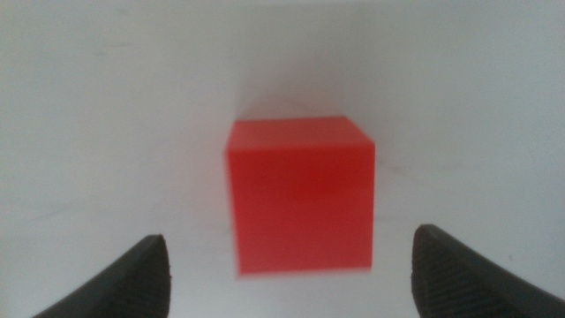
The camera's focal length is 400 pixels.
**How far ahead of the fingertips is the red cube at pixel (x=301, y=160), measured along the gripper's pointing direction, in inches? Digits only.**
1

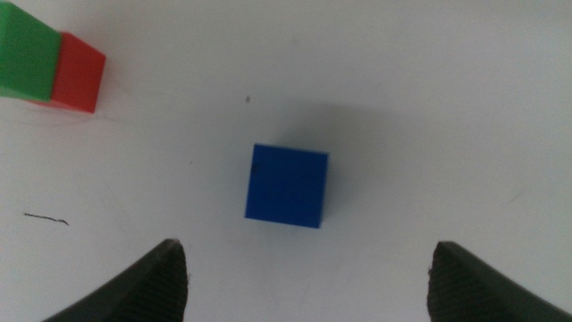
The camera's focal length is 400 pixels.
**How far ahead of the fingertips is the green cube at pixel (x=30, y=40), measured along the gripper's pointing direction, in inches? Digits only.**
6

